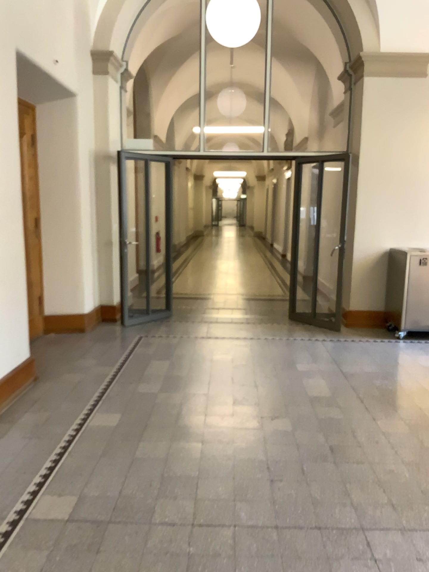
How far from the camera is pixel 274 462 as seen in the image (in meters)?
2.82

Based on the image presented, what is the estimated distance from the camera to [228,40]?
4258 mm

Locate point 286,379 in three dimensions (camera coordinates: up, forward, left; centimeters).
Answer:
(-87, 417, -63)

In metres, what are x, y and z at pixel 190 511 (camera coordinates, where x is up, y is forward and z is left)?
(-1.14, 2.37, 0.12)

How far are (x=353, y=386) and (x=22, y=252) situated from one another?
2934mm

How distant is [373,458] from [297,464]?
479 millimetres

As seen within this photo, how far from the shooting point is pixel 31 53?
3.97 m

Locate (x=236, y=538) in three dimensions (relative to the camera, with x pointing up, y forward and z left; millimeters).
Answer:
(-1174, 2180, -105)

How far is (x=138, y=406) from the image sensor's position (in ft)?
11.8

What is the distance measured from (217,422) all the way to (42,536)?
1430 millimetres

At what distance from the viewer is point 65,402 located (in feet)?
12.0

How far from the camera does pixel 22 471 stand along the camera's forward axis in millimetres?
2691

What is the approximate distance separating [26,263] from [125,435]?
2257 mm

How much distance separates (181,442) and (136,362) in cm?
164

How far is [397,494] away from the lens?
8.31ft

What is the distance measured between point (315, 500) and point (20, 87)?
402 centimetres

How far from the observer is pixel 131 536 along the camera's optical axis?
2.19m

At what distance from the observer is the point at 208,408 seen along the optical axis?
3.57 m
